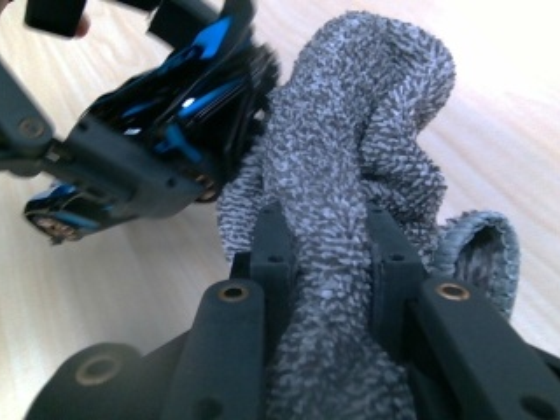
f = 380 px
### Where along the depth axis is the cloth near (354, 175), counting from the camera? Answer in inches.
About 3.9 in.

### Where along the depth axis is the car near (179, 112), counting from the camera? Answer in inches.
About 4.6 in.

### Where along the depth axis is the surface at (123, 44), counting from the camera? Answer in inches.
About 12.7 in.

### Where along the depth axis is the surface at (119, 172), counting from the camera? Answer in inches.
About 4.2 in.

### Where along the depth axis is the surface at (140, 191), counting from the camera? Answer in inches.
About 4.4 in.

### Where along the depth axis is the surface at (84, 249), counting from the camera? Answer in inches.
About 9.0 in.

